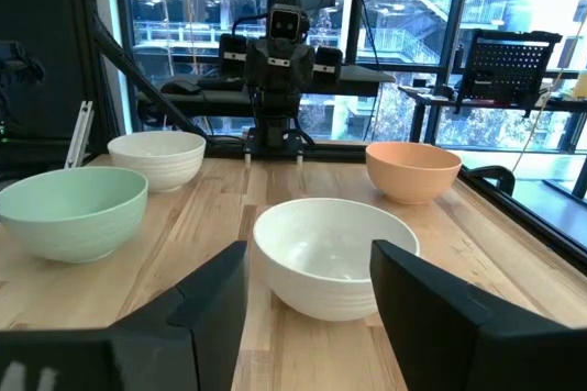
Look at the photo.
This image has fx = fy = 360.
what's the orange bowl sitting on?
The orange bowl is on a wooden tabletop.
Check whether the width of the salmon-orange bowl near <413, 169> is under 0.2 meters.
Yep
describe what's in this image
A wrist or gripper camera view shows two black gripper fingers around a white bowl on a wooden table, with green, white and orange bowls nearby and dark robotic equipment in front of large windows.
